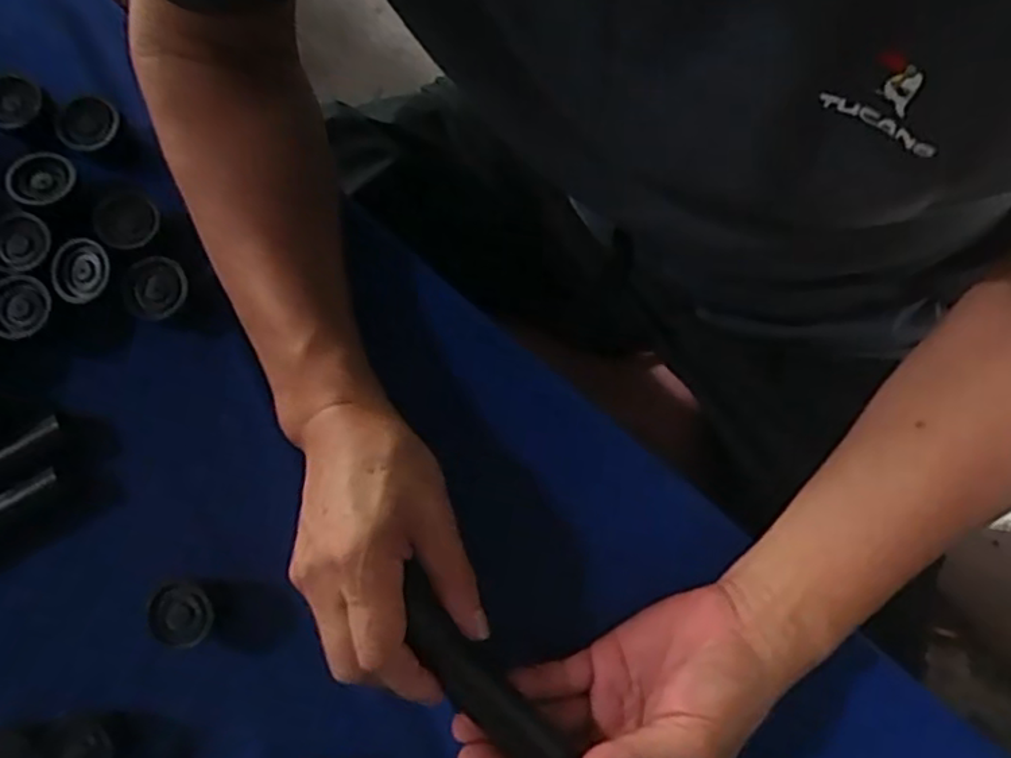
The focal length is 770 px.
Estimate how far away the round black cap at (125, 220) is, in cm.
42.7
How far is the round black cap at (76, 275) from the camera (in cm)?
41.7
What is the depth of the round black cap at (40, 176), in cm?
42.8
